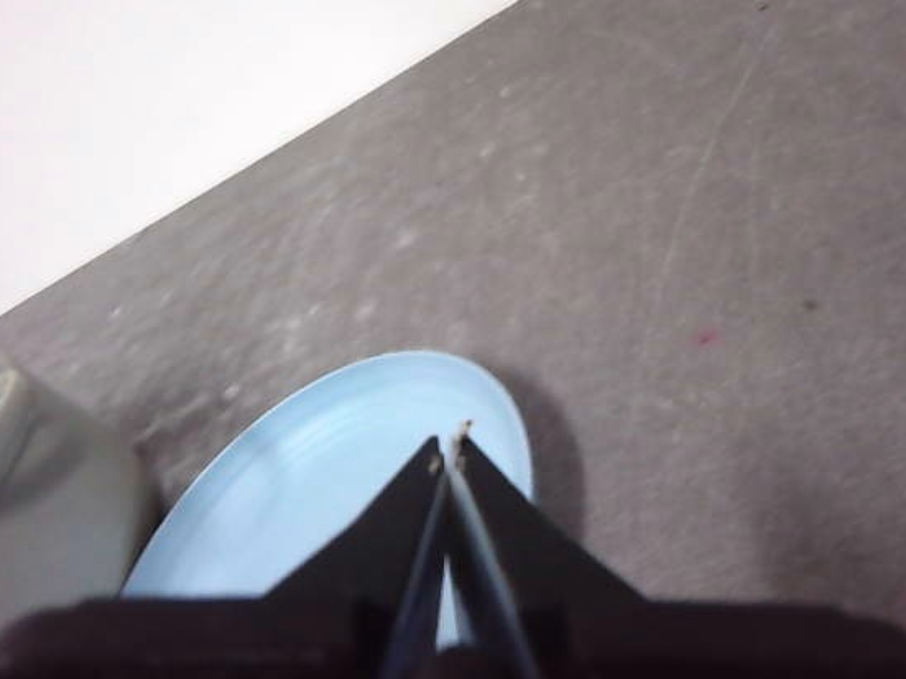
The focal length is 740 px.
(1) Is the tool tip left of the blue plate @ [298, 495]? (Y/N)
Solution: N
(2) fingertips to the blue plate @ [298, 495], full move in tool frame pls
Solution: left: 6.9 cm / down: 13.2 cm / forward: 17.5 cm
